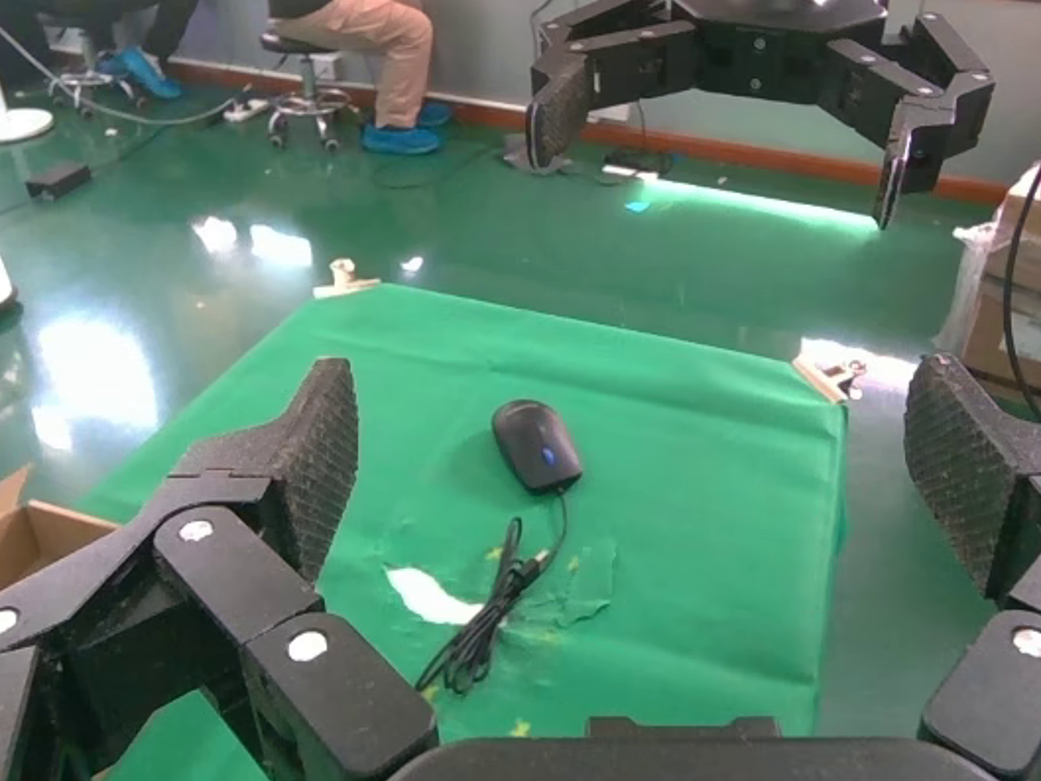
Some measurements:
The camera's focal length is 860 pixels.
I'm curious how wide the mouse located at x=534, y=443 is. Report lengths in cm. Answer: 5.9
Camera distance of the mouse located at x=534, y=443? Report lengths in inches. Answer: 28.9
